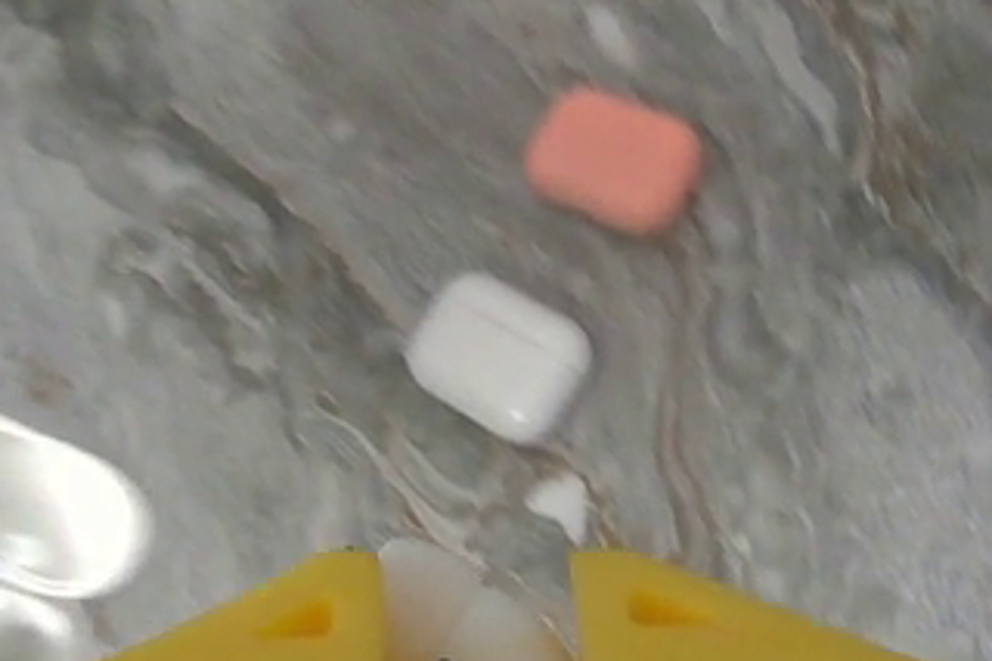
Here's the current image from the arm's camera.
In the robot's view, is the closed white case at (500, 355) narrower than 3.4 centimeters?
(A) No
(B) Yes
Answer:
A
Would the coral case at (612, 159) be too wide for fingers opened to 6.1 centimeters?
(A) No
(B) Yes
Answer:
A
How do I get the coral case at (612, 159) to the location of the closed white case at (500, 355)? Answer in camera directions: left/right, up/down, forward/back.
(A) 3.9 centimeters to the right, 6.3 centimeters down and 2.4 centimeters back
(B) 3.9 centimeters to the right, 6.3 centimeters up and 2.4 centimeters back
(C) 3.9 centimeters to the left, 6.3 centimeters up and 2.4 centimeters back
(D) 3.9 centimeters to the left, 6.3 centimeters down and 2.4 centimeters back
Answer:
D
